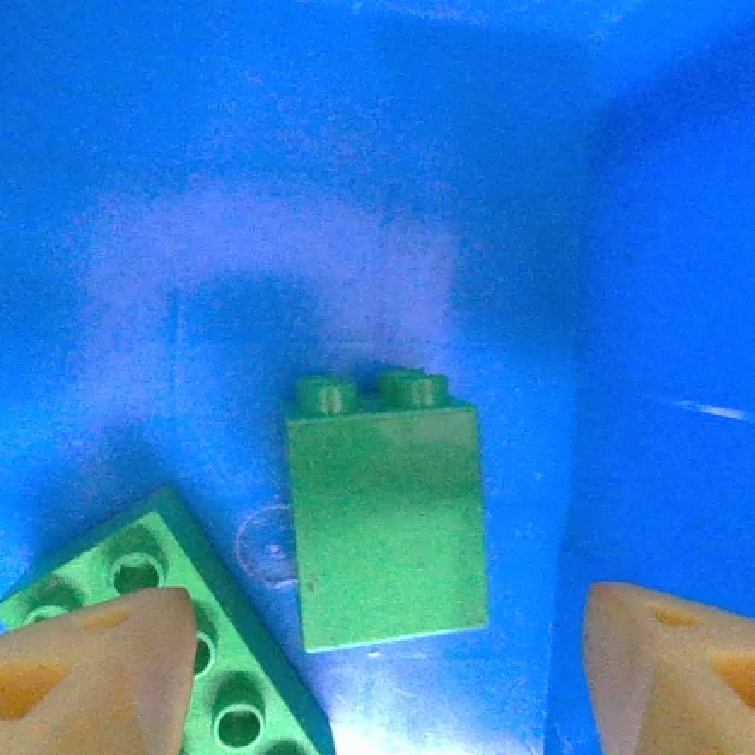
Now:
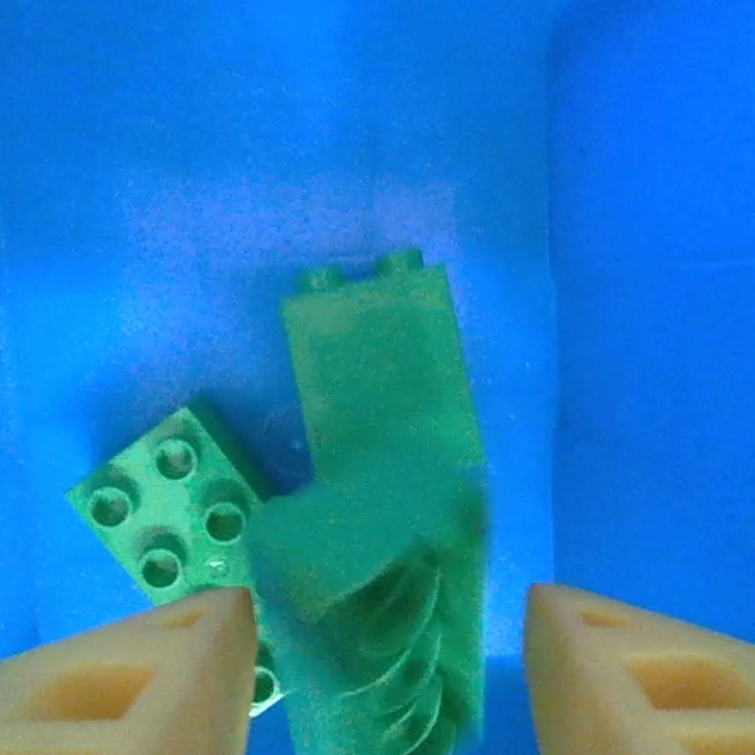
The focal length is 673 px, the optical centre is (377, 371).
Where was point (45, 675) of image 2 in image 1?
on the gripper
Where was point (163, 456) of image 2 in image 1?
[122, 571]
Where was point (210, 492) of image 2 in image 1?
hidden
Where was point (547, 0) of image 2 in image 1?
[597, 81]
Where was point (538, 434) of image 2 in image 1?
[550, 554]
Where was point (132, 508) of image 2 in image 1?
hidden
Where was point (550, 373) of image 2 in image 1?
[568, 487]
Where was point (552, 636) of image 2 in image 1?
on the gripper
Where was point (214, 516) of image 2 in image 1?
hidden
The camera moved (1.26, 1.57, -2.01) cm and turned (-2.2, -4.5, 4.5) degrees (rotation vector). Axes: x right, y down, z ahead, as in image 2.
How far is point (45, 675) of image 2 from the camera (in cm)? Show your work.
Same point in image 1: it moves with the camera, so can't triangulate
Depth ≈ 6.8 cm
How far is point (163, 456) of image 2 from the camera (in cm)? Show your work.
Same point in image 1: (122, 571)
Lens distortion: small
With the camera's turn undone = (122, 571) rotated by (2.2, 4.5, -4.5) degrees = (198, 555)
Disparity in y = 555 - 456 = 99 px
Pixels from centre = 555 - 371 = 184 px
Depth = (focal length × move down - pixels from centre × move ahead) / disparity = (673 × 1.57 - 184 × (-2.01)) / 99 = (1056.61 - (-369.84)) / 99 = 1426.45 / 99 = 14.4 cm
